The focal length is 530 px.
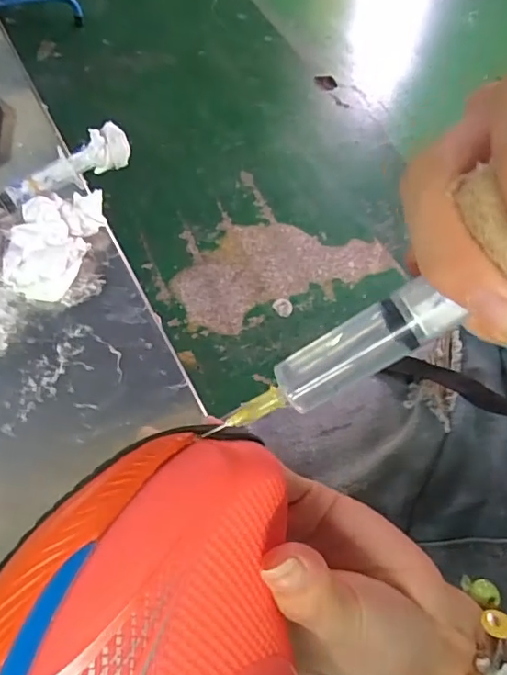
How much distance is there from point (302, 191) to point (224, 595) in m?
1.327

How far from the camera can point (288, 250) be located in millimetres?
1283

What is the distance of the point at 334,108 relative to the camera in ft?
5.054

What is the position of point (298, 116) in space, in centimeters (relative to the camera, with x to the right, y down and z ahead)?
(12.8, -63.5, 150.9)

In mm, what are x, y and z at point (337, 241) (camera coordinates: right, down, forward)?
(209, -238, 1309)

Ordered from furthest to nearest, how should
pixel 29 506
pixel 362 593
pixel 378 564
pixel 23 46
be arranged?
pixel 23 46, pixel 29 506, pixel 378 564, pixel 362 593

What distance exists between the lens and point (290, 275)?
1.247 metres

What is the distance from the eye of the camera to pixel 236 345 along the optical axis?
1.129m

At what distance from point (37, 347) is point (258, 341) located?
84.3 cm

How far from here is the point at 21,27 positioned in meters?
1.551

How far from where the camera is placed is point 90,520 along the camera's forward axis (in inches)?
5.51

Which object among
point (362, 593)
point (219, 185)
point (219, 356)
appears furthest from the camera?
point (219, 185)

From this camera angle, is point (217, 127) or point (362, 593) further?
point (217, 127)

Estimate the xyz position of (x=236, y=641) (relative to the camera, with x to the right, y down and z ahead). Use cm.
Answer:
(-0.5, 8.3, 14.4)

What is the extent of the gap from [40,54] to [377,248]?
3.774 ft

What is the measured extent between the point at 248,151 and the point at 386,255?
0.476 meters

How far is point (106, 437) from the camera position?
284mm

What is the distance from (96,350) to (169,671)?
20.7 cm

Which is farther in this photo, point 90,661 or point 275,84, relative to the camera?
point 275,84

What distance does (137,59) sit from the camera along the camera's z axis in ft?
5.023

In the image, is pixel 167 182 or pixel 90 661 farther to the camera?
pixel 167 182

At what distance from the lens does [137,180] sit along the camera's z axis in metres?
1.311

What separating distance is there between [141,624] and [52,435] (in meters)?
0.173
